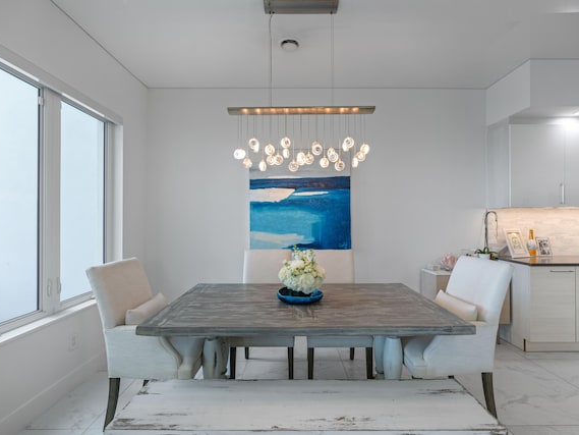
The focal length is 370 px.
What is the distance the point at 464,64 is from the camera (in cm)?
349

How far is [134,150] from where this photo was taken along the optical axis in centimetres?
385

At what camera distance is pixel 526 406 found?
7.91 feet

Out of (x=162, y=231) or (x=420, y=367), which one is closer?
(x=420, y=367)

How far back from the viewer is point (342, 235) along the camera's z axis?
4.04m

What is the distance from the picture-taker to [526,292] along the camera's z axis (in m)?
3.39

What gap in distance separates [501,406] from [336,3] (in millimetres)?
2899

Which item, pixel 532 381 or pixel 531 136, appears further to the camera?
pixel 531 136

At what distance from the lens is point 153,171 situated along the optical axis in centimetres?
413

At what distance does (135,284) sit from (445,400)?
6.31 ft

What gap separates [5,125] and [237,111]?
1405mm

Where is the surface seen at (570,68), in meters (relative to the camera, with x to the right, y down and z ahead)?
(2.62, -1.38, 3.37)

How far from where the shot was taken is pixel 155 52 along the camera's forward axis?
326cm

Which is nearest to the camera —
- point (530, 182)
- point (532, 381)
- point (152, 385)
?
point (152, 385)

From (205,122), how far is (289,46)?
4.79 ft

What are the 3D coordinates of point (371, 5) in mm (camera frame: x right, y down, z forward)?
(568, -1458, 2511)

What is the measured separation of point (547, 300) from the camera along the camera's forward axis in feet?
11.0

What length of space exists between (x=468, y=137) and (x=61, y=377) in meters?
4.45

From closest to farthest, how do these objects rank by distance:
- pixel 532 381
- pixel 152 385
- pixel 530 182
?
1. pixel 152 385
2. pixel 532 381
3. pixel 530 182

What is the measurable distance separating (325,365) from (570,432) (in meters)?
1.67

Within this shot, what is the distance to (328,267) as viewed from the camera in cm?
326

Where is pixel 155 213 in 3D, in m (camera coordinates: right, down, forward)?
(-1.51, -0.05, 4.12)
